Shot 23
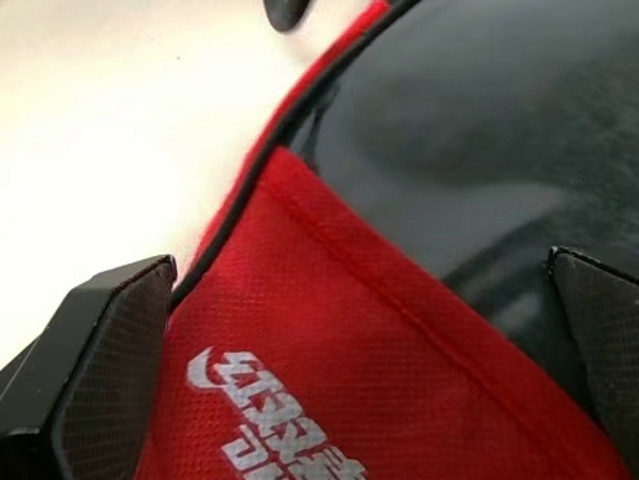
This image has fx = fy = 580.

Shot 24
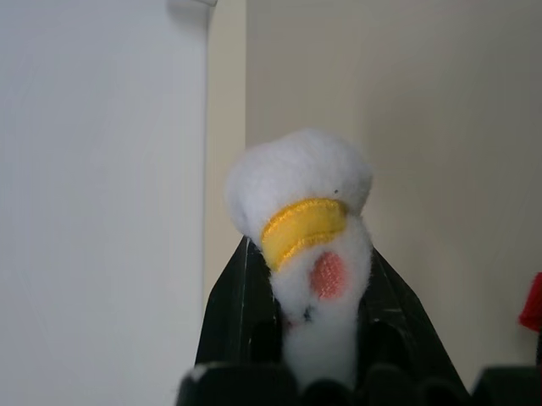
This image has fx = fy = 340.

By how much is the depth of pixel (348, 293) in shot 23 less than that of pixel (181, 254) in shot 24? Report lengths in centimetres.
47.7 cm
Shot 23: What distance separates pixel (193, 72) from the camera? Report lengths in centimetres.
Roughly 15.0 cm
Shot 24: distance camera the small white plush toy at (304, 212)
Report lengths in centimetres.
Roughly 6.1 cm
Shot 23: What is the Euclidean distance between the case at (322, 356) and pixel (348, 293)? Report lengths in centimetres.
Roughly 1.3 cm
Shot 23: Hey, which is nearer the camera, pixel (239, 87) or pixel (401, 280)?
Pixel (401, 280)
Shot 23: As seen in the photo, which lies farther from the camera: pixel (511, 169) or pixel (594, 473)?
Pixel (511, 169)
